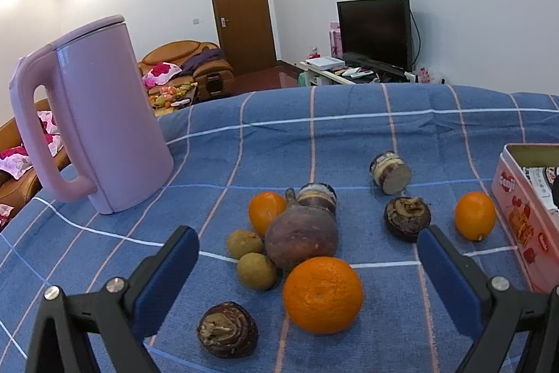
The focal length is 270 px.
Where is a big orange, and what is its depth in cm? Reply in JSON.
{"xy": [267, 205], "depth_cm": 20.6}
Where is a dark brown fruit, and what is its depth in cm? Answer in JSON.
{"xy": [227, 329], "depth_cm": 12.1}
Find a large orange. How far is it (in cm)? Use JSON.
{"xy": [322, 291], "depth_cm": 12.8}
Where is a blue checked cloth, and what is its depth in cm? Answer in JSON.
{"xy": [241, 146], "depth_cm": 32.1}
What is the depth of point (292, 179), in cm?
27.6
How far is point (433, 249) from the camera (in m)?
0.09
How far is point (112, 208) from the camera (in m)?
0.25
